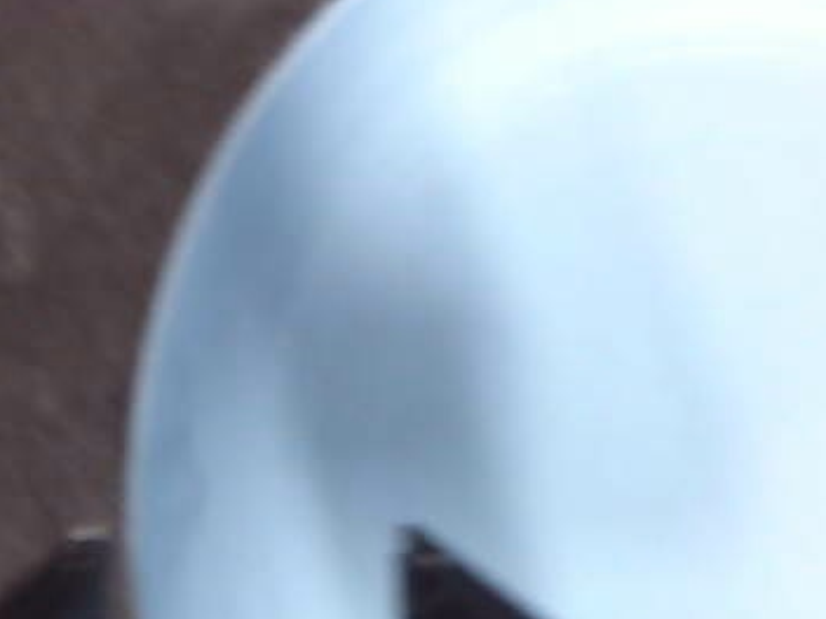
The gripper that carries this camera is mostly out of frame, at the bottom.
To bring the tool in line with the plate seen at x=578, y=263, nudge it right.
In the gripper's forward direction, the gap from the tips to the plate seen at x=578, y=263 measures 6.7 centimetres.
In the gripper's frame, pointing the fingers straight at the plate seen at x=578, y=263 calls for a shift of 5.3 centimetres to the right and 2.2 centimetres up.
